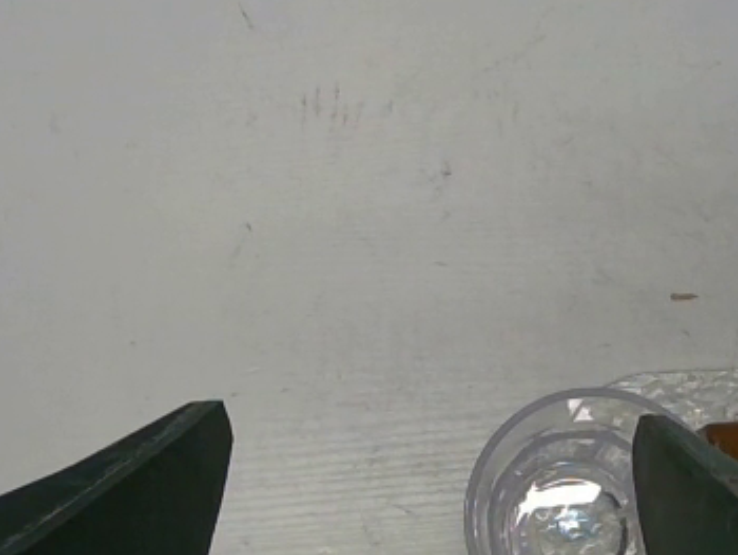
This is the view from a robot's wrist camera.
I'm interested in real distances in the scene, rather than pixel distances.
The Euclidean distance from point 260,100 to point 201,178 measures 4.9 centimetres.
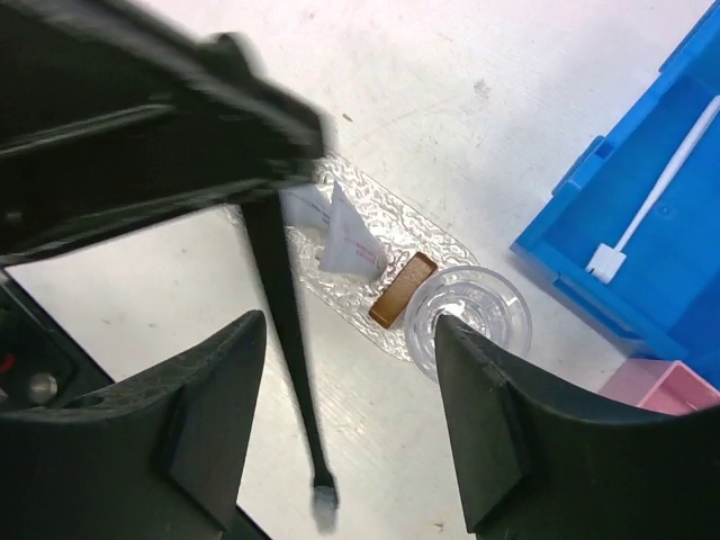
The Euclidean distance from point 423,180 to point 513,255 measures 10.6 centimetres.
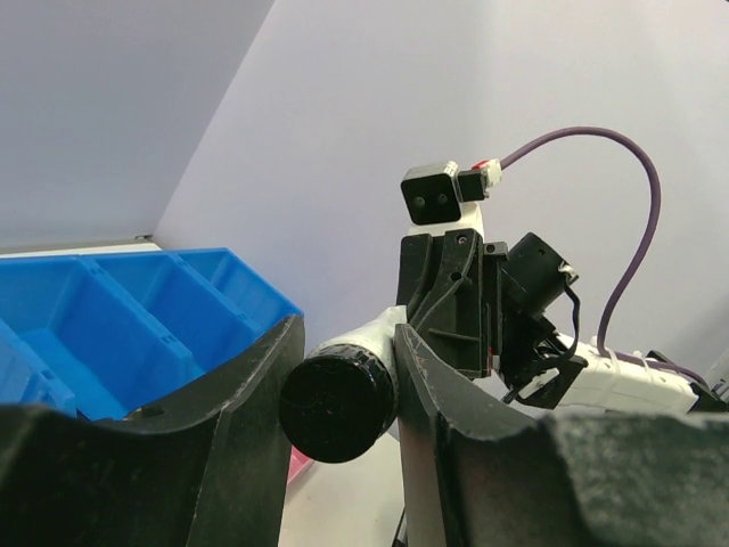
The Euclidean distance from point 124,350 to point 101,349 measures 3.8 centimetres.
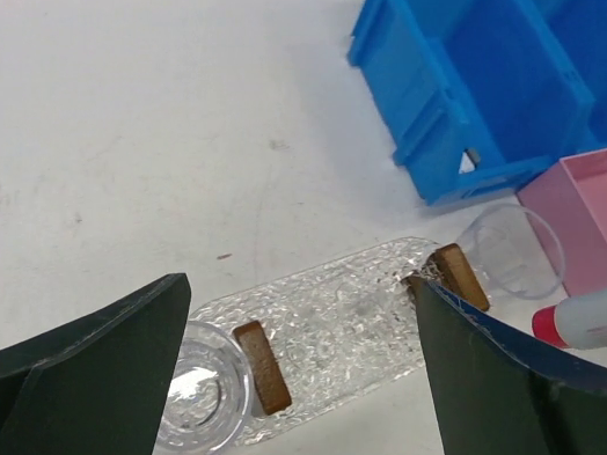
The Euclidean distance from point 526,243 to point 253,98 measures 32.6 centimetres.
